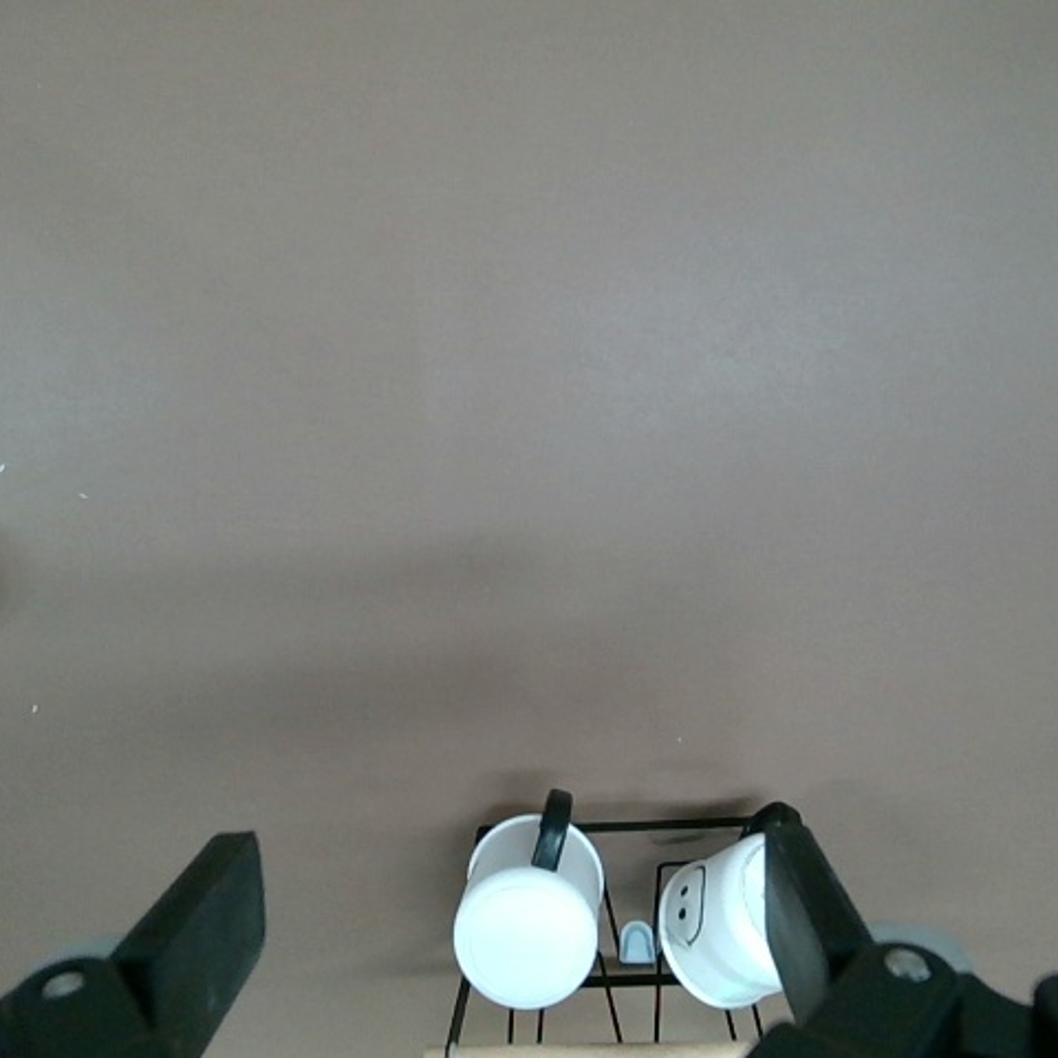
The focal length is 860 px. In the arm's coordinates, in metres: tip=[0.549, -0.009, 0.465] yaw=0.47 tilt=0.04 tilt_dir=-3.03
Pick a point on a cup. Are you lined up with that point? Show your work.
Cup: at (530, 909)
Where the gripper would land: (575, 549)
Offset right in the picture ≈ -0.025 m
Offset up in the picture ≈ -0.197 m
Picture right, in the arm's axes = (cos(yaw), sin(yaw)) = (cos(0.47), sin(0.47)) = (0.892, 0.453)
Picture up, in the arm's axes = (-sin(yaw), cos(yaw)) = (-0.453, 0.892)
Move = offset right × picture right + offset up × picture up = -0.025 × (0.892, 0.453) + (-0.197) × (-0.453, 0.892) = (0.067, -0.187) m
Goal = tip + move = (0.549, -0.009) + (0.067, -0.187) = (0.616, -0.196) m
Length of the move = √(0.067² + (-0.187)²) = 0.199 m
Lined up (within 0.02 m)? 0.199 ≥ 0.02, so no
